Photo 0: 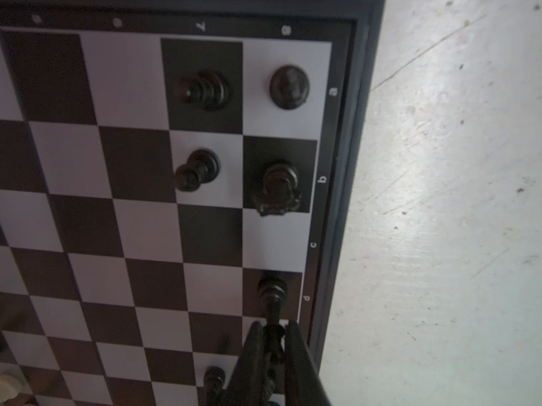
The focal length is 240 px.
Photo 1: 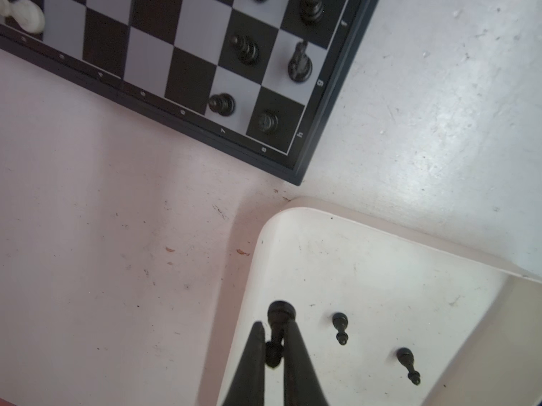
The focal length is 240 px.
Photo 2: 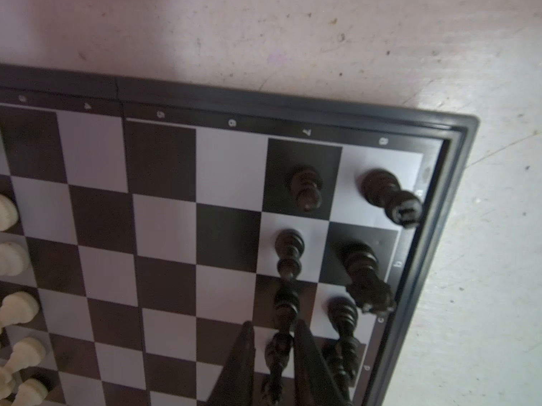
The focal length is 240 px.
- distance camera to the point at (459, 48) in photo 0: 9.0 centimeters
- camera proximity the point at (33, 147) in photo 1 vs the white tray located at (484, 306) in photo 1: the white tray located at (484, 306) in photo 1
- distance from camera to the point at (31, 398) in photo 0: 16.1 centimeters
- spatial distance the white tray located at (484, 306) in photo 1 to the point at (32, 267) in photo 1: 39.7 centimeters
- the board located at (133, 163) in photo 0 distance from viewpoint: 9.4 centimeters
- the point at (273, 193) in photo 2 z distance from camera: 9.5 centimeters
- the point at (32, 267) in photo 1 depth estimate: 24.0 centimeters
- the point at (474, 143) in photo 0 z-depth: 10.2 centimeters
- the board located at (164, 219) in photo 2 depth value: 10.3 centimeters
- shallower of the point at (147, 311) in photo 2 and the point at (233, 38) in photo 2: the point at (233, 38) in photo 2
